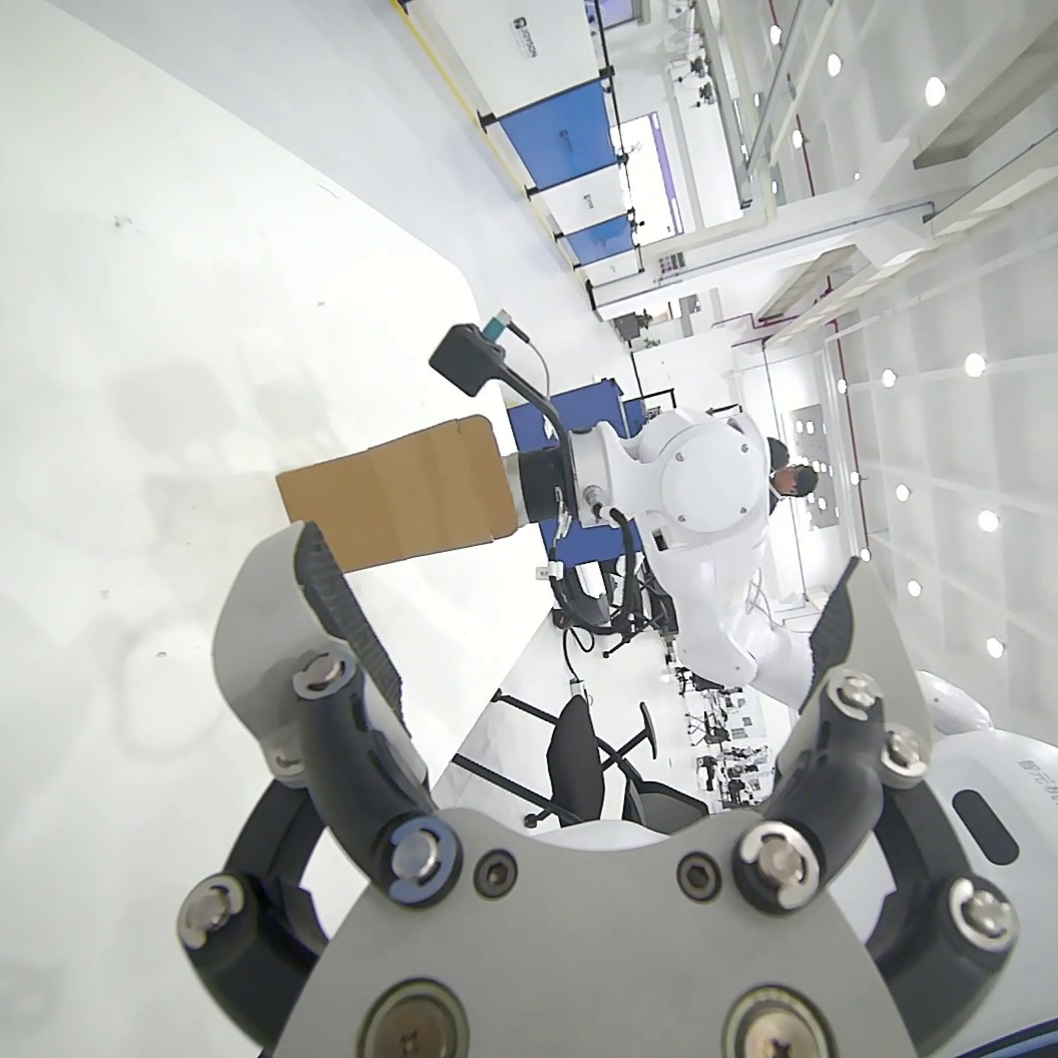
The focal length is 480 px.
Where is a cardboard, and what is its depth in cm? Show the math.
Pixel: (431, 490)
Edges: (381, 445), (416, 556)
Size in pixels = sqrt((416 - 381)^2 + (556 - 445)^2) = 116 px
Physical size ≈ 7.5 cm
Distance = focal length * physical size / size in pixels = 480 * 7.5 / 116 = 31.0 cm
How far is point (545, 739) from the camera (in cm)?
242.8
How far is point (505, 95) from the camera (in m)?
3.58
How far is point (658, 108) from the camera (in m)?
4.99
